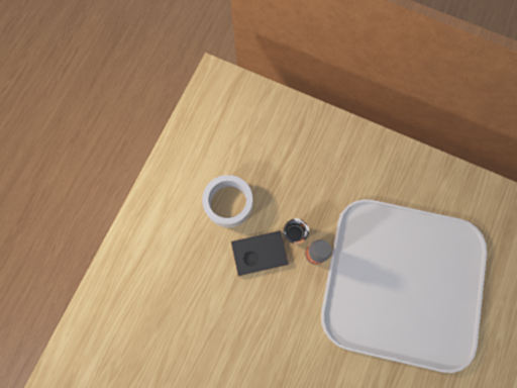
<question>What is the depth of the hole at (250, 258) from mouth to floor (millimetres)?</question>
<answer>Roughly 9 millimeters.</answer>
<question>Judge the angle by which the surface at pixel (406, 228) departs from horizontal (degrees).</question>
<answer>Roughly 0 deg.</answer>
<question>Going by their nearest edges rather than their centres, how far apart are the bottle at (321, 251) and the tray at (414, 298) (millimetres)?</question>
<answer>Roughly 11 millimeters.</answer>
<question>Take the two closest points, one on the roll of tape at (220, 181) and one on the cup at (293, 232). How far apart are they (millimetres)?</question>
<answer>Roughly 74 millimeters.</answer>
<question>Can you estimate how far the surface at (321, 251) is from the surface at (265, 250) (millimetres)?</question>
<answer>Roughly 135 millimeters.</answer>
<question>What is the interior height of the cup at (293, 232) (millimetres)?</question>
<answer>Roughly 49 millimeters.</answer>
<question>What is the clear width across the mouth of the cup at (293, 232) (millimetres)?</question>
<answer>Roughly 41 millimeters.</answer>
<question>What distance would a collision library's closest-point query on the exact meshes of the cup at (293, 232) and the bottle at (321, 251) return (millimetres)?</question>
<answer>Roughly 12 millimeters.</answer>
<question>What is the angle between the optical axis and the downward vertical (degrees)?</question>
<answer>Roughly 13 deg.</answer>
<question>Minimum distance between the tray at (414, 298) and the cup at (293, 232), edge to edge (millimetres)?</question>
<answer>Roughly 62 millimeters.</answer>
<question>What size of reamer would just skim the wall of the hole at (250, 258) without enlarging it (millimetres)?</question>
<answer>Roughly 31 millimeters.</answer>
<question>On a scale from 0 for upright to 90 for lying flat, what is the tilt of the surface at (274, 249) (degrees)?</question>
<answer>Roughly 90 deg.</answer>
